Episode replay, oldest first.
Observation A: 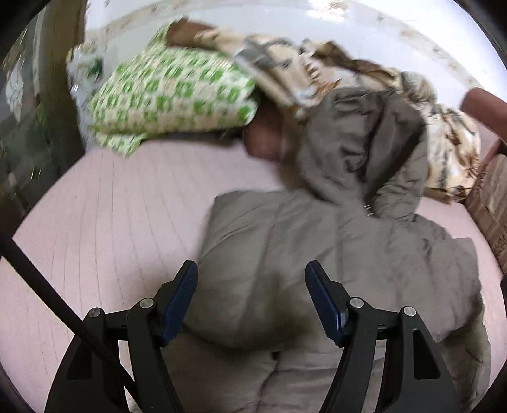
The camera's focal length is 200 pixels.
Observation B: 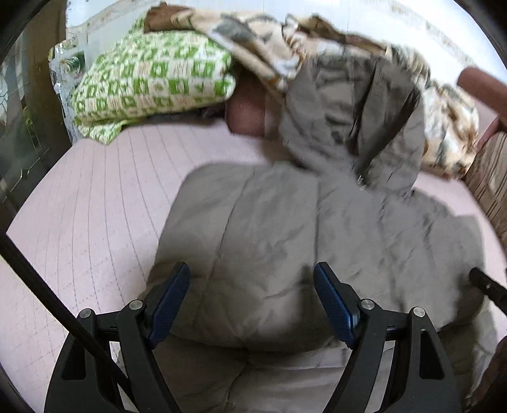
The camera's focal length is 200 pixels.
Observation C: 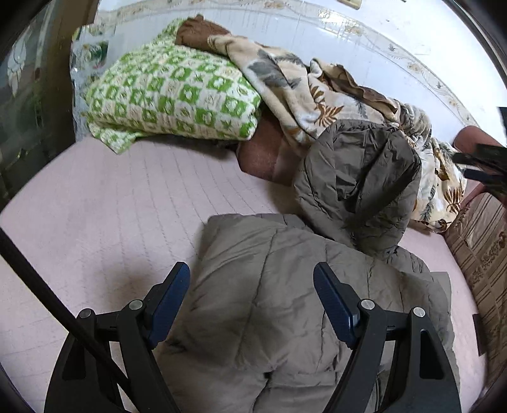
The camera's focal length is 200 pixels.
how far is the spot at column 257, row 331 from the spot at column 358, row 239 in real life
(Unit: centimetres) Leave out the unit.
27.7
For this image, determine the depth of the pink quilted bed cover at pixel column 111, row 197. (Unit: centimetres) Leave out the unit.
29.0
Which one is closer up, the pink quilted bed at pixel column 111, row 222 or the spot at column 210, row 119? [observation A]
pink quilted bed at pixel column 111, row 222
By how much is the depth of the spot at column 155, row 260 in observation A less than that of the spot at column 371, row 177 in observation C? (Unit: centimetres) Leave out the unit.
12.5
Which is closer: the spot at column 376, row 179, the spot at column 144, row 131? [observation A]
spot at column 376, row 179
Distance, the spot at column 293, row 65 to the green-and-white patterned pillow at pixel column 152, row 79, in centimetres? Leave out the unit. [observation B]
28.8
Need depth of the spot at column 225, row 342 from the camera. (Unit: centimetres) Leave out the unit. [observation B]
10.3
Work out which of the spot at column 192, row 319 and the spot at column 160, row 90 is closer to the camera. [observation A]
spot at column 192, row 319
